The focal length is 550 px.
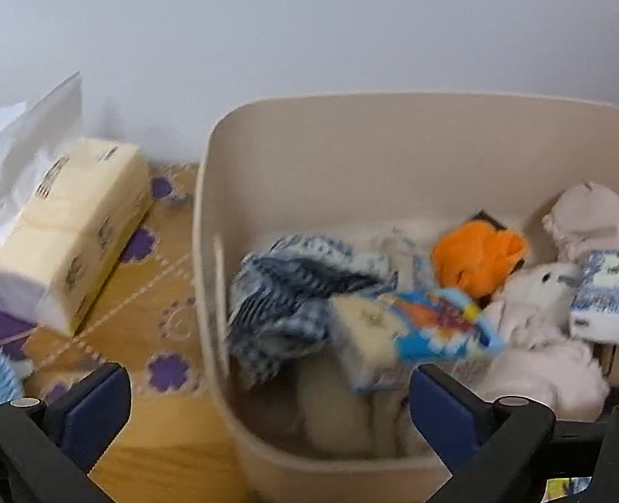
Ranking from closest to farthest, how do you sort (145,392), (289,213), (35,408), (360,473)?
(35,408), (360,473), (145,392), (289,213)

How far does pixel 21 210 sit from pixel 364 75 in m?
0.27

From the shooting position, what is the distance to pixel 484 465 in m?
0.08

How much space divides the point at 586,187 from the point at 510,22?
14.5cm

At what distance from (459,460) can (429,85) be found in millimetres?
364

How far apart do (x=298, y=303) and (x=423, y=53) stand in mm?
245

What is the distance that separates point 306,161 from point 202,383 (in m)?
0.15

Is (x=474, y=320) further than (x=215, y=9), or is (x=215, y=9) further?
(x=215, y=9)

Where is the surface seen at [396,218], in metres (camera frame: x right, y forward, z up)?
(0.061, 0.386, 0.023)

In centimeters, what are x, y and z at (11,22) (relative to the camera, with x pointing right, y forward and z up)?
(-20.7, 32.2, 16.3)

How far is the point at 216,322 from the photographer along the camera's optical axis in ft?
0.77

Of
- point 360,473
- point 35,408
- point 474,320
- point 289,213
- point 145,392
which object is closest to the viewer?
point 35,408

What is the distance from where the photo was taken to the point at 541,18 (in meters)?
0.38

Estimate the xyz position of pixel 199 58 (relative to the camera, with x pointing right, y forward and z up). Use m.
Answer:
(-0.078, 0.376, 0.140)

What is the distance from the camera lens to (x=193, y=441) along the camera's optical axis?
0.30m

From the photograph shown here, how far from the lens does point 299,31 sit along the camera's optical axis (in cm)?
37.3

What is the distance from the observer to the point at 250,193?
0.34 meters

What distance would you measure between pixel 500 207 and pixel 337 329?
8.43 inches

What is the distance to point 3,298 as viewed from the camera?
1.046 ft

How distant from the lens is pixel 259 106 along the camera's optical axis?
30.4cm

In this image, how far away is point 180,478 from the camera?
0.937 feet

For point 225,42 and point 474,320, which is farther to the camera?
point 225,42

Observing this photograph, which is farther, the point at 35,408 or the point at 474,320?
the point at 474,320
